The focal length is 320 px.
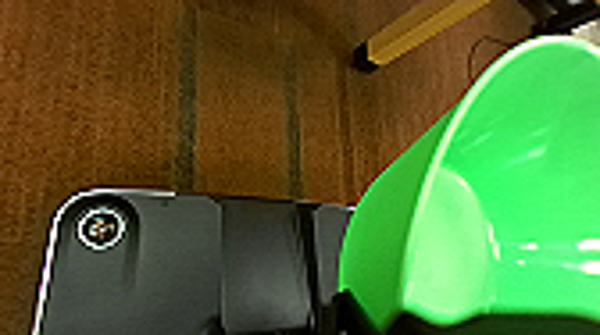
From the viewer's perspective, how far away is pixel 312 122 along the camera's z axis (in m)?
1.07

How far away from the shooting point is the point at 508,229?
0.583ft

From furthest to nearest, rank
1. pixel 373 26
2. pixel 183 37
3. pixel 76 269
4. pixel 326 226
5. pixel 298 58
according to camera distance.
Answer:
pixel 373 26 > pixel 298 58 > pixel 183 37 > pixel 326 226 > pixel 76 269

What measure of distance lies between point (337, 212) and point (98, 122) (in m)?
0.56

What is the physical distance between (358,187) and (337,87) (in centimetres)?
36.4

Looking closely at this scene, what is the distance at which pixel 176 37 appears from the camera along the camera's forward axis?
858 mm

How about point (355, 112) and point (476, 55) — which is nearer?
point (355, 112)

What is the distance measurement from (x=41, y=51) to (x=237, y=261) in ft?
2.04

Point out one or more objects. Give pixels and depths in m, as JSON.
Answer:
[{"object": "large bowl", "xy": [501, 204], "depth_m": 0.177}]

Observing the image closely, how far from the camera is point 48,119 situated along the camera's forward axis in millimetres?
674

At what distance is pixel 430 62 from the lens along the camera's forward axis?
152.4 cm

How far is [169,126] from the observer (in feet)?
2.64

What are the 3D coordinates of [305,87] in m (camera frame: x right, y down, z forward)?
(0.019, -0.267, 1.078)

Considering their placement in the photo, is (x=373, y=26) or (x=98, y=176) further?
(x=373, y=26)

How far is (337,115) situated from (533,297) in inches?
39.43

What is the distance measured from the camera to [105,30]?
766 mm

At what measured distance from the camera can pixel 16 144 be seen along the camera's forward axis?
0.64m

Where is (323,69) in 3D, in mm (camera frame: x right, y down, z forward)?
(82, -344, 1135)
